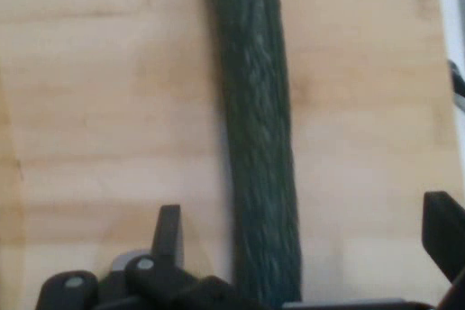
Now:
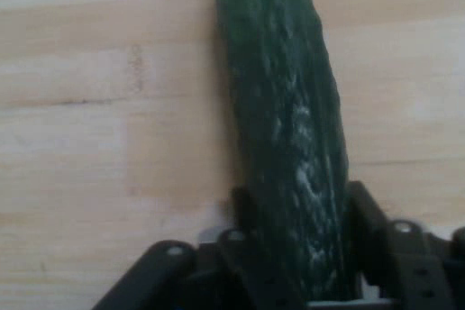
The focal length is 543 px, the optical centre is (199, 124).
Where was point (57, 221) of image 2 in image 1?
[92, 81]
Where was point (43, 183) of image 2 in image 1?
[83, 58]
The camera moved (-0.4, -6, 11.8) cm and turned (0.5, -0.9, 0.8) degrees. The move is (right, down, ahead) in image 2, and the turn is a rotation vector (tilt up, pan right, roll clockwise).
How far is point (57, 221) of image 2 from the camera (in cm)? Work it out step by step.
Match in image 1: (92, 81)
Lens distortion: small
Corrected for the turn = (92, 81) rotated by (-0.5, 0.9, -0.8) degrees = (100, 87)
Parallax in y = 87 - 221 = -134 px
Pixels from centre = 87 - 124 = -37 px
Depth = (focal length * move down - pixels from centre * move ahead) / parallax = (543 * (-6) - (-37) * 11.8) / (-134) = (-3258 - (-436.6)) / (-134) = -2821.4 / (-134) = 21.1 cm
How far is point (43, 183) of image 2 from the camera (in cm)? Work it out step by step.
Match in image 1: (83, 58)
Lens distortion: small
Corrected for the turn = (83, 58) rotated by (-0.5, 0.9, -0.8) degrees = (91, 65)
Parallax in y = 65 - 183 = -118 px
Pixels from centre = 65 - 124 = -59 px
Depth = (focal length * move down - pixels from centre * move ahead) / parallax = (543 * (-6) - (-59) * 11.8) / (-118) = (-3258 - (-696.2)) / (-118) = -2561.8 / (-118) = 21.7 cm
